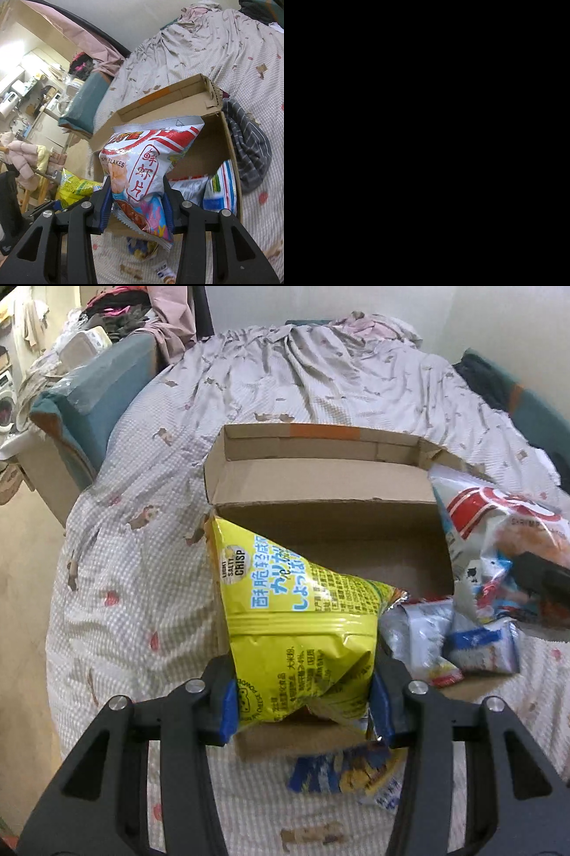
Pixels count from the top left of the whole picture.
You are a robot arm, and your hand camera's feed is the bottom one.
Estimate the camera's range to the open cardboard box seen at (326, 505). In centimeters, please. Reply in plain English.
Approximately 20.1 cm.

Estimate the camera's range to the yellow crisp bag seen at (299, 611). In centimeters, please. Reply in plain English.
Approximately 8.6 cm.

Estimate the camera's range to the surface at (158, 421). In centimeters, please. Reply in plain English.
Approximately 41.0 cm.

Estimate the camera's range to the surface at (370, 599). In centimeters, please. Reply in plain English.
Approximately 9.8 cm.

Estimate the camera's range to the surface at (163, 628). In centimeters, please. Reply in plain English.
Approximately 26.3 cm.

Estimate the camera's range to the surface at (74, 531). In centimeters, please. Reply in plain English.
Approximately 32.5 cm.

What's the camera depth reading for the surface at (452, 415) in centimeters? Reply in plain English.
The camera is 57.9 cm from the surface at (452, 415).

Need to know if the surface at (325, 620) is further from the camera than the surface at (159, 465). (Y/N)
N

